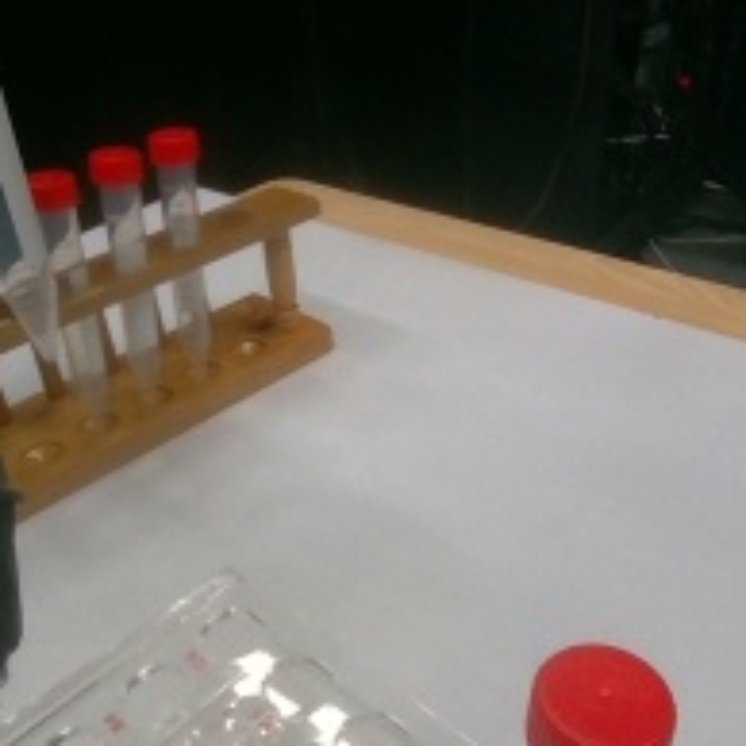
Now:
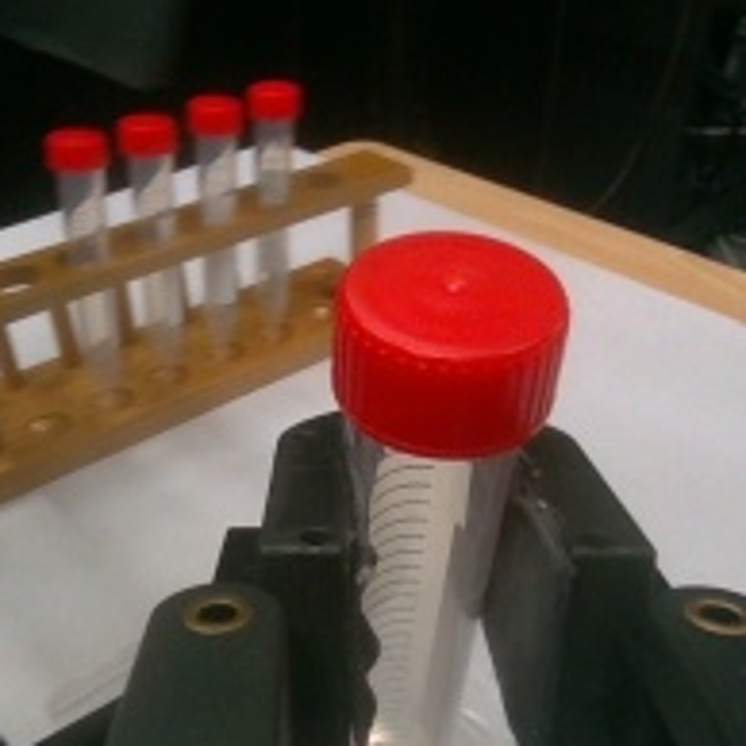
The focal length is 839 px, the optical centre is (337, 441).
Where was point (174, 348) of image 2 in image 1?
[103, 396]
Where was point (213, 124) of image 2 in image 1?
[115, 175]
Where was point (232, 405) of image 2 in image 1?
[166, 446]
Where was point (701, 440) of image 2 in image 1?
[623, 433]
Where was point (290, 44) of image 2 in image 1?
[211, 91]
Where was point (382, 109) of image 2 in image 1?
[309, 146]
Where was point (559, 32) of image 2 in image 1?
[471, 58]
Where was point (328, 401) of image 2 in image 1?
[260, 433]
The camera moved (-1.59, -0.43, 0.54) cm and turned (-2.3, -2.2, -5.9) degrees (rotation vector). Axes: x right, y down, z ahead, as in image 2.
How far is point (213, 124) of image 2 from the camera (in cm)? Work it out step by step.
Same point in image 1: (115, 175)
Lens distortion: small
Without the rotation = (115, 175) rotated by (2.3, 2.2, 5.9) degrees = (176, 120)
Parallax in x = 176 - 213 = -37 px
Pixels from centre = 176 - 337 = -161 px
Depth = (focal length * move right - pixels from centre * move ahead) / parallax = (839 * (-1.59) - (-161) * 0.54) / (-37) = (-1334.01 - (-86.94)) / (-37) = -1247.07 / (-37) = 33.7 cm
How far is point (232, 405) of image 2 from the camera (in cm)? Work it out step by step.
Same point in image 1: (166, 446)
Lens distortion: small
Without the rotation = (166, 446) rotated by (2.3, 2.2, 5.9) degrees = (201, 397)
Parallax in x = 201 - 232 = -31 px
Pixels from centre = 201 - 337 = -136 px
Depth = (focal length * move right - pixels from centre * move ahead) / parallax = (839 * (-1.59) - (-136) * 0.54) / (-31) = (-1334.01 - (-73.44)) / (-31) = -1260.57 / (-31) = 40.7 cm
